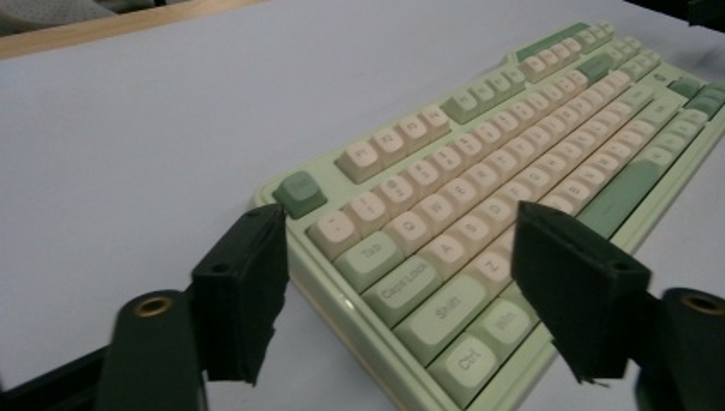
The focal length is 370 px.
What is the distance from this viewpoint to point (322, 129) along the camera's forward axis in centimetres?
26.2

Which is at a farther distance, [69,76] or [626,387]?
[69,76]

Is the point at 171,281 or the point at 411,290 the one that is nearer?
the point at 411,290

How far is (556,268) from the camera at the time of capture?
0.08 m

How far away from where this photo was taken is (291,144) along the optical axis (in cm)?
25.0

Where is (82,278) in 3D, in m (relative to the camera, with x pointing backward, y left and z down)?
(-0.175, 0.132, 0.035)

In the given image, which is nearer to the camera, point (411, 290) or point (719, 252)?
point (411, 290)

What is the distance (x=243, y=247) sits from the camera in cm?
7.6

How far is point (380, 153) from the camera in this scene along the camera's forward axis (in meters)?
0.20

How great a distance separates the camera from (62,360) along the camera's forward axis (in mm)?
150

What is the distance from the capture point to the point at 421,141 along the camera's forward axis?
20.9 cm

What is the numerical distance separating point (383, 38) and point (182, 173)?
242 millimetres

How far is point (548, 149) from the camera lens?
0.739 feet

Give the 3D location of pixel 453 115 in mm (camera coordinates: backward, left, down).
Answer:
(-232, -58, -56)

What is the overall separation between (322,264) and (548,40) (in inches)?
11.44

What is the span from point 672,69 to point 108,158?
0.44 m

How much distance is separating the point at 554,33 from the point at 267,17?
0.909 ft

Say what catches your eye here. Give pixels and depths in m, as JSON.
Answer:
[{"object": "keyboard", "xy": [479, 197], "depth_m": 0.192}]
